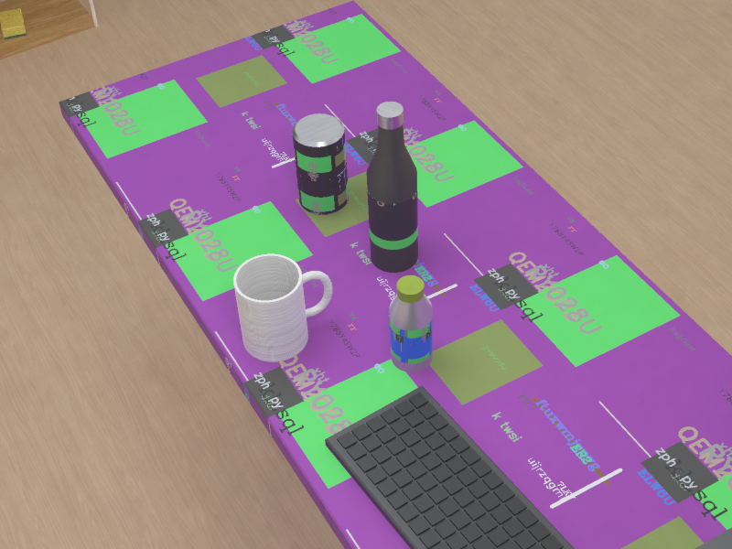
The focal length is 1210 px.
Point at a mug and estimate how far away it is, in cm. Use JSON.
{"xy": [278, 317], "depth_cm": 136.7}
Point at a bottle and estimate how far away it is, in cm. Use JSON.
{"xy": [411, 326], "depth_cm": 134.2}
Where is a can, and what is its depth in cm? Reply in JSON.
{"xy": [320, 164], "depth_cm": 152.8}
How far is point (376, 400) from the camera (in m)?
1.371
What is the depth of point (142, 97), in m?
1.792
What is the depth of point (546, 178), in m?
2.731
